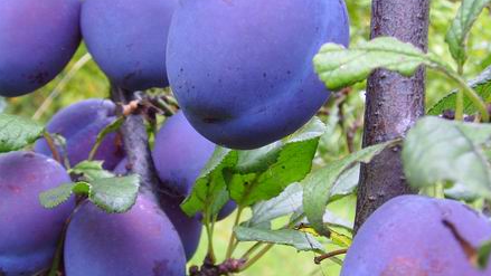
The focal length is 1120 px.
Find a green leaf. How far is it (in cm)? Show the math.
Position in the image: (369, 60)
Edges: (314, 66), (441, 58)
Apparent size = sqrt((441 - 314)^2 + (66 - 58)^2) = 127 px
Real size: about 2.8 cm
Distance from the camera = focal length * real size / apparent size = 1120 * 2.8 / 127 = 24.7 cm
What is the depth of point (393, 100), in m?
0.290
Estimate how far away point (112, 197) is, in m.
0.319
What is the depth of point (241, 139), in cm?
29.6
